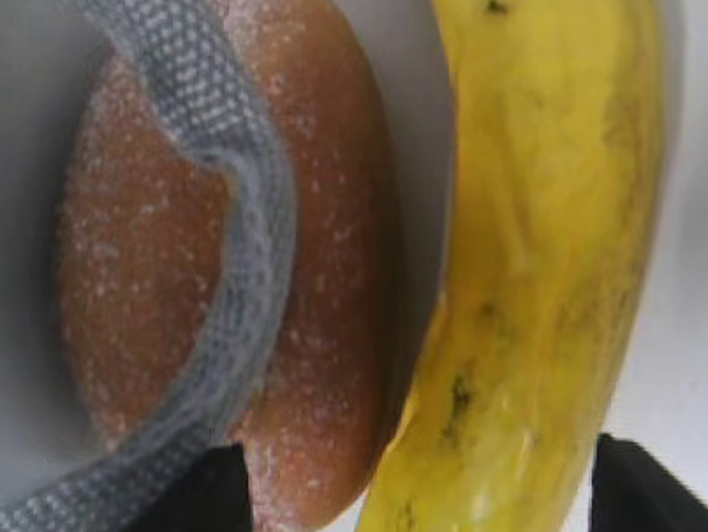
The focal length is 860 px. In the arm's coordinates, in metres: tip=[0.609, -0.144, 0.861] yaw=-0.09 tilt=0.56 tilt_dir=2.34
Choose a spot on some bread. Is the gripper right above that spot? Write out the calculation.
Bread: at (335, 321)
Where the gripper would land: (504, 447)
Gap right in the image ≈ -0.030 m
Gap up in the image ≈ 0.023 m
Image right, in the arm's axes = (cos(yaw), sin(yaw)) = (cos(-0.09), sin(-0.09)) = (0.996, -0.090)
Image up, in the arm's axes = (-sin(yaw), cos(yaw)) = (0.090, 0.996)
Move = gap right * image right + gap up * image up = -0.030 * (0.996, -0.090) + 0.023 * (0.090, 0.996) = (-0.028, 0.026) m
New position = tip + move = (0.609, -0.144) + (-0.028, 0.026) = (0.581, -0.118) m
Distance to move = sqrt((-0.028)^2 + 0.026^2) = 0.038 m
Lined up (within 0.02 m)? 0.038 >= 0.02, so no
